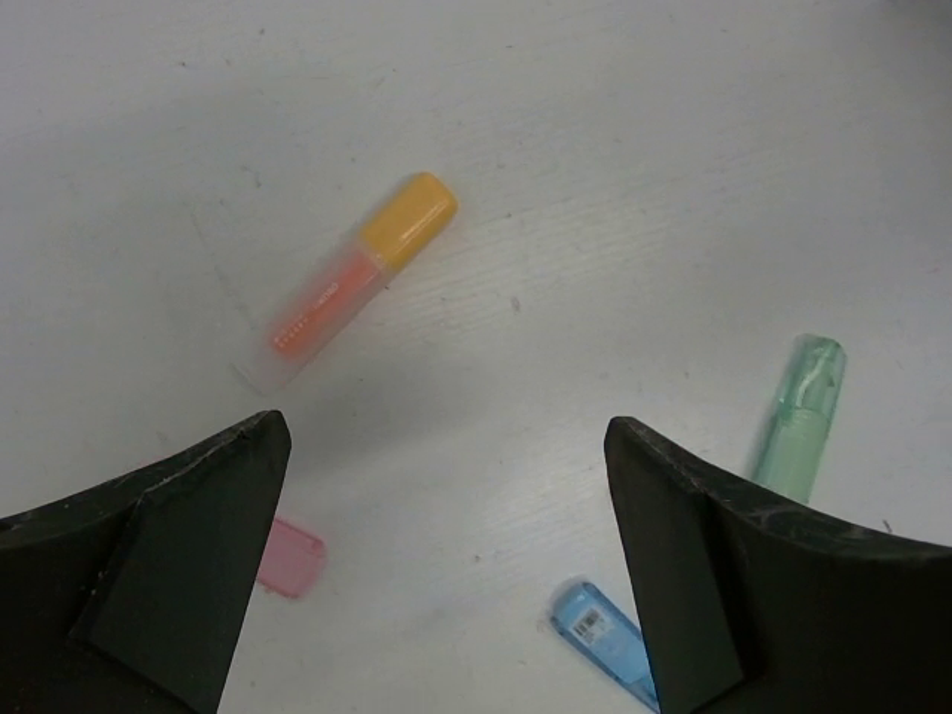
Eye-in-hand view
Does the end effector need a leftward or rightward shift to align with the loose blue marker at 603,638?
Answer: right
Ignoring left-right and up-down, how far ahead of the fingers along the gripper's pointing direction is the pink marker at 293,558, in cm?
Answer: ~1.1cm
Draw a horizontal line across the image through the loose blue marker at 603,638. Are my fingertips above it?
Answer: yes
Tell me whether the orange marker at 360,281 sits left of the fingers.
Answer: yes
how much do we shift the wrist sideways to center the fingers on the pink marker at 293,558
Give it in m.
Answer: 0.068m left
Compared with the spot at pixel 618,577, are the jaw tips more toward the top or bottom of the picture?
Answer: top
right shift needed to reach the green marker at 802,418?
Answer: yes
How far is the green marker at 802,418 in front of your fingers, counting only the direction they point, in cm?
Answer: ~7.3cm
